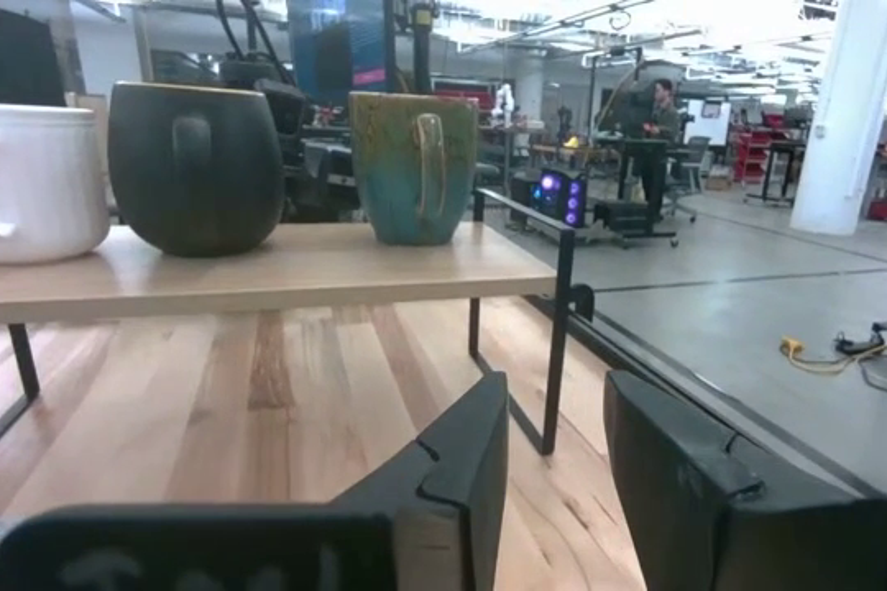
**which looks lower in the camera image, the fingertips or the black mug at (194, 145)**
the fingertips

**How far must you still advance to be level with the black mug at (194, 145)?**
approximately 0.229 metres

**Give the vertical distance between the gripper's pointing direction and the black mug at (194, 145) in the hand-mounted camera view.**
up by 0.030 metres

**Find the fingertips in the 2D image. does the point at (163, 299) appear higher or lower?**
higher

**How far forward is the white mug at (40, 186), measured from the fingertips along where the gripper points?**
approximately 0.214 metres

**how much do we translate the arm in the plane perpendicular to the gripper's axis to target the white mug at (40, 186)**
left by 0.281 metres and up by 0.009 metres

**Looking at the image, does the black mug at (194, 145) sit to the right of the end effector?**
no

